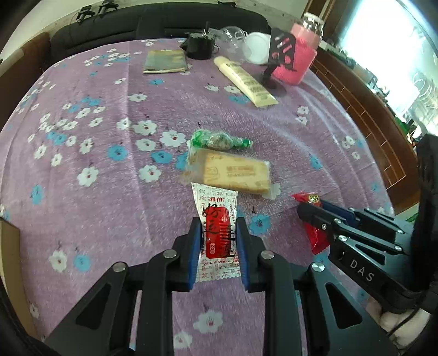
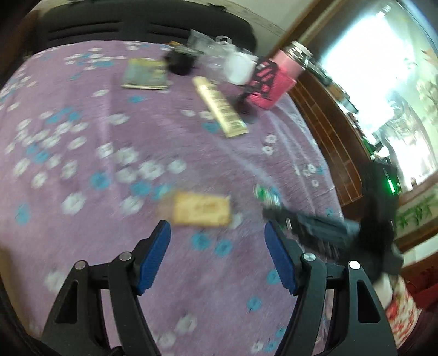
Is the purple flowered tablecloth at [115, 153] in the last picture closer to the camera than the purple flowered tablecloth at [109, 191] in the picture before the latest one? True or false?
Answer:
false
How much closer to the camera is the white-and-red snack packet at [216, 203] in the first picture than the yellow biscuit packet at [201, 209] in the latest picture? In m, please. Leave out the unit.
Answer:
0.056
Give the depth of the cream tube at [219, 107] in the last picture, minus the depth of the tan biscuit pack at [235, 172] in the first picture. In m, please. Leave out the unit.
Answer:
0.113
